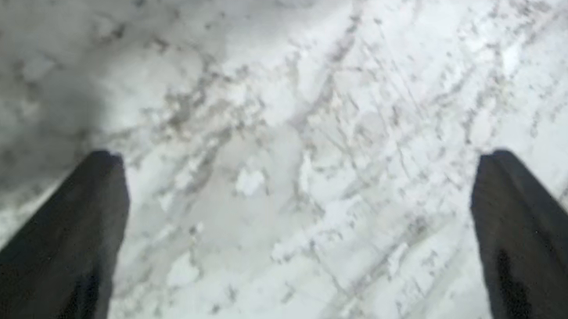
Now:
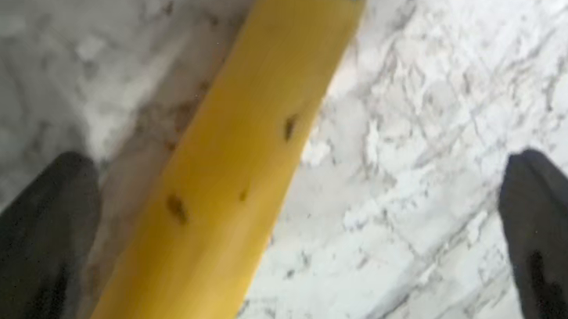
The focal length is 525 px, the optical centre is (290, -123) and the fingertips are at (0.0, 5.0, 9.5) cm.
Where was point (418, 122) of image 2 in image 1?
[349, 153]
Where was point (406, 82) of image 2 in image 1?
[340, 112]
